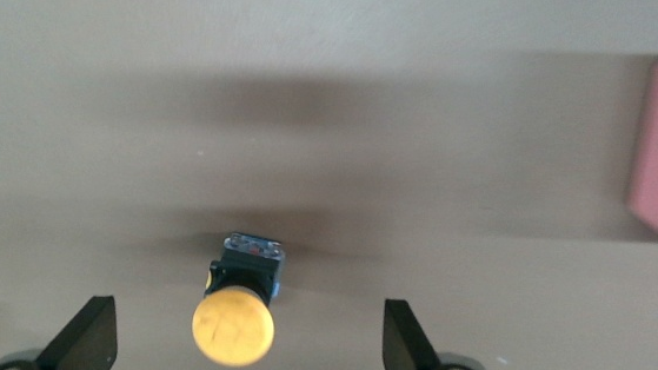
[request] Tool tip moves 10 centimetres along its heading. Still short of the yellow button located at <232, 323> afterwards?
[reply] No
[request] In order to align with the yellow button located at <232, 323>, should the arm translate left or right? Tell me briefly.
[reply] Left for the yellow button located at <232, 323>.
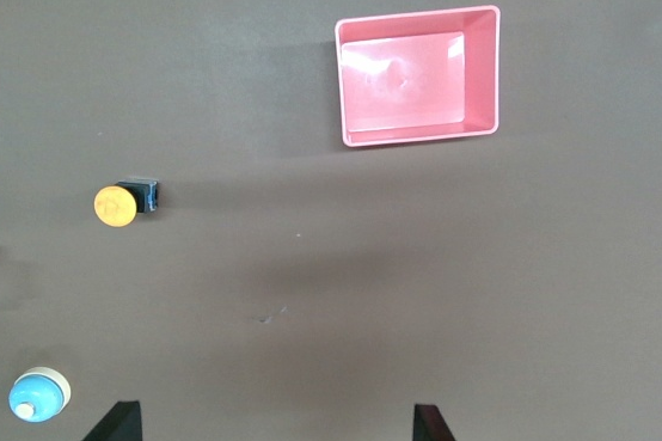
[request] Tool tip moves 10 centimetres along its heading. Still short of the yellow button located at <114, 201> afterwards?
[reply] Yes
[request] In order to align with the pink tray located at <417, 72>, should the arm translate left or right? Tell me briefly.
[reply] Right for the pink tray located at <417, 72>.
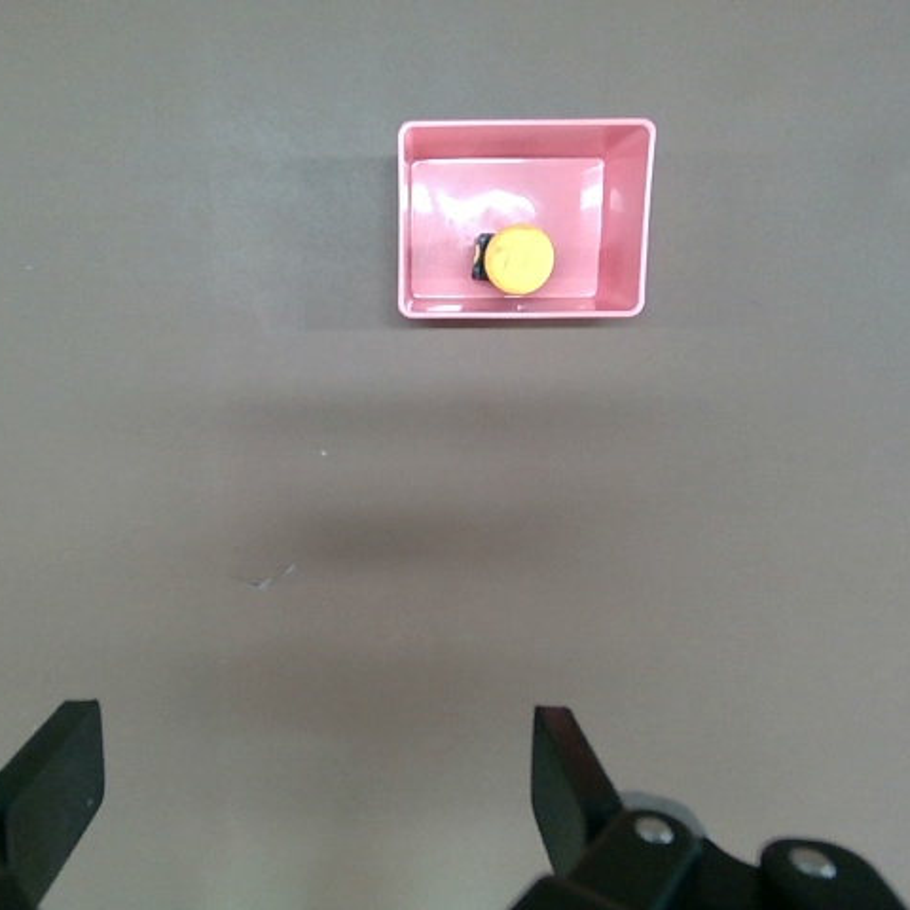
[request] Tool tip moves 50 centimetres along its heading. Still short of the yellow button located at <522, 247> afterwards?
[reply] No
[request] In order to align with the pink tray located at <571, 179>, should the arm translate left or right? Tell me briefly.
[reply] Right for the pink tray located at <571, 179>.
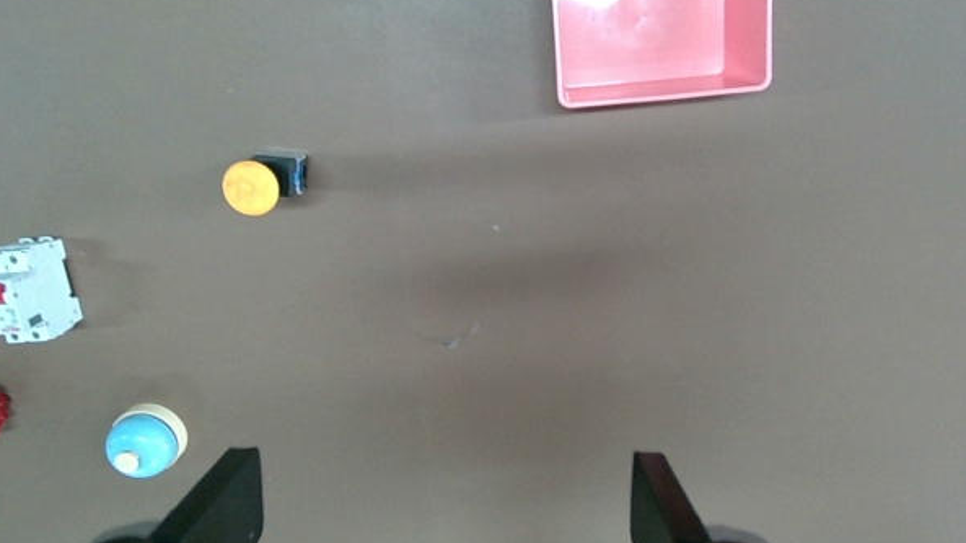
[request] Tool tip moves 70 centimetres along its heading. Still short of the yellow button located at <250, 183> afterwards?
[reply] No
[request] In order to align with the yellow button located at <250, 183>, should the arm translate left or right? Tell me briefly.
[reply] Left for the yellow button located at <250, 183>.
